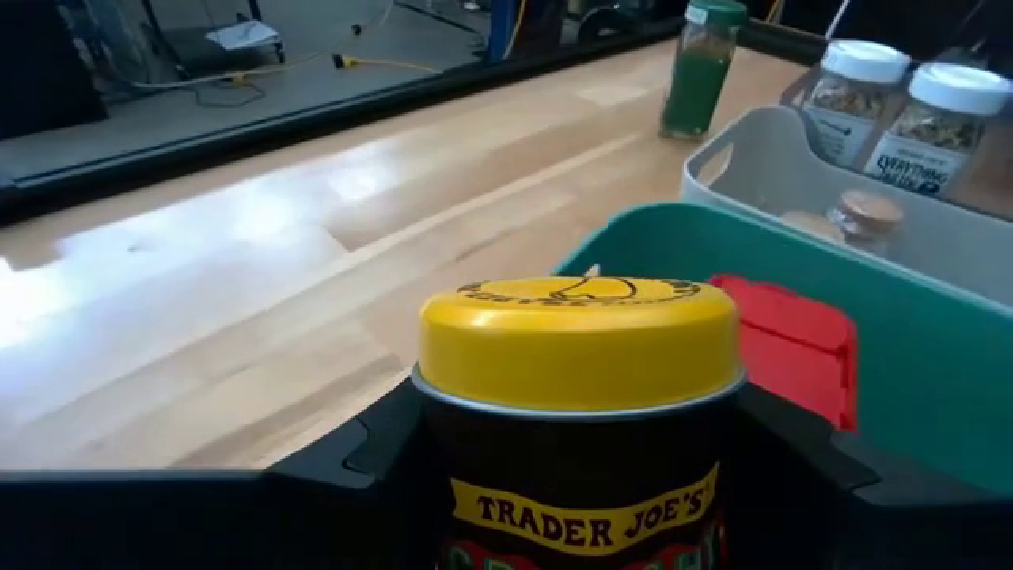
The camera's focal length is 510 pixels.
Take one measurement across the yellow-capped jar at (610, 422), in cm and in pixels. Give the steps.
Physical size ≈ 4.4 cm
Edge pixels: (428, 422), (730, 422)
Apparent size = 730 − 428 = 302 px
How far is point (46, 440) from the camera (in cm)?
20.2
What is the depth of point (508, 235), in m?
0.330
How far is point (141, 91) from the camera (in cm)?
208.8
